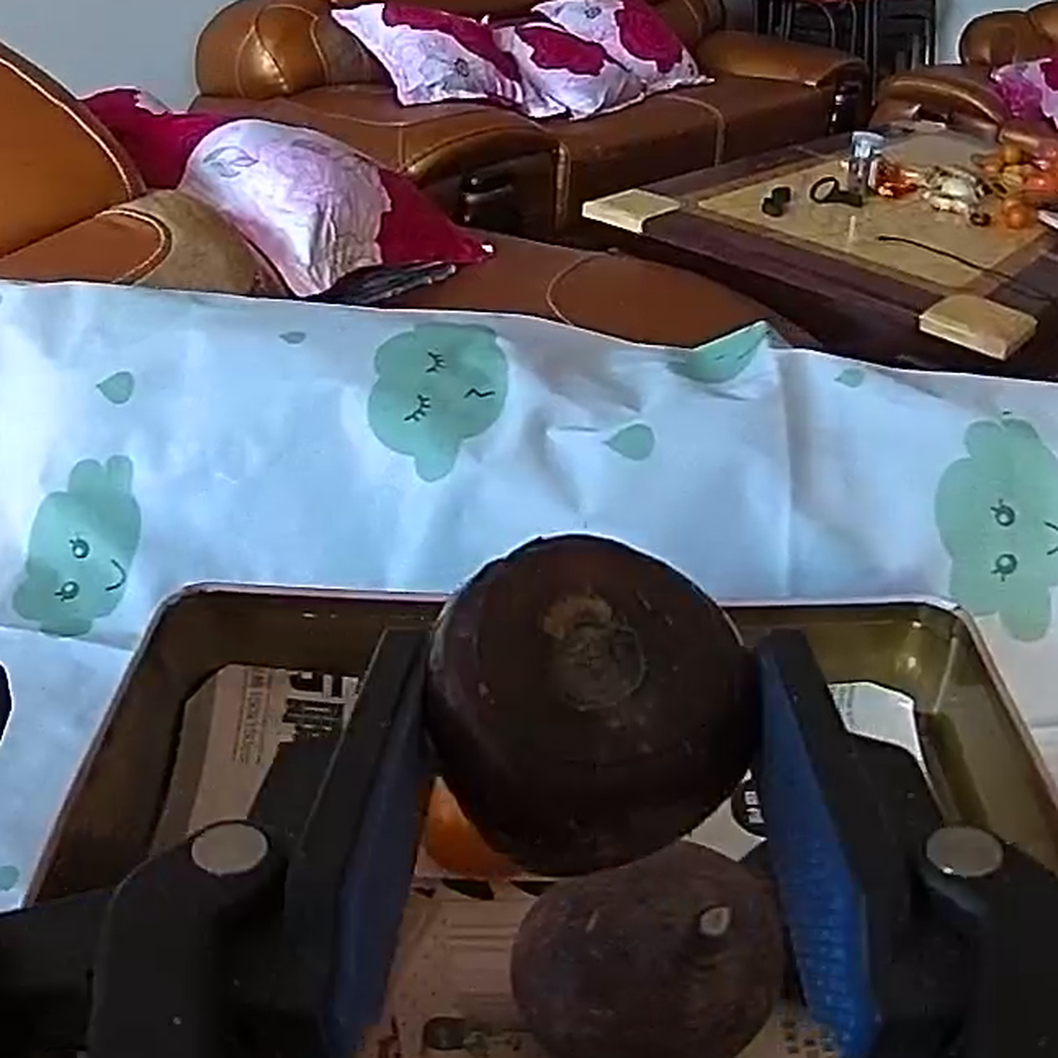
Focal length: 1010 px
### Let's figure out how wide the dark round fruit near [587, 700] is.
3.7 centimeters

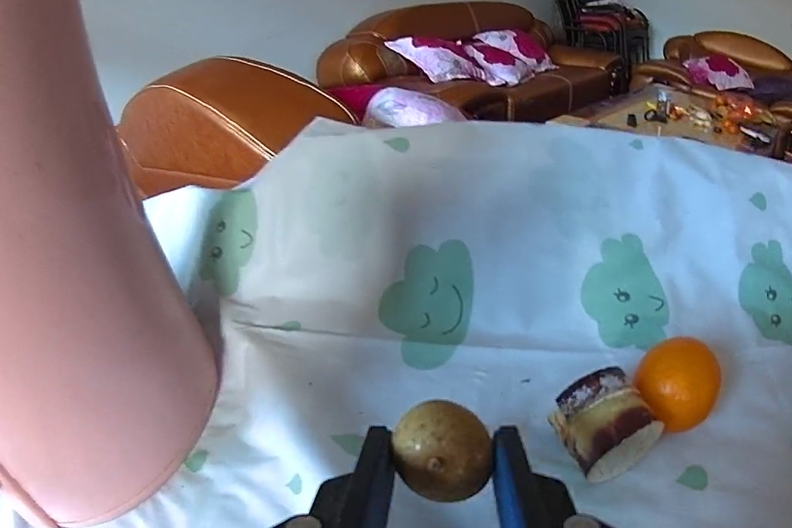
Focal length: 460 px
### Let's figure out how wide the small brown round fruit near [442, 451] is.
2.4 centimeters

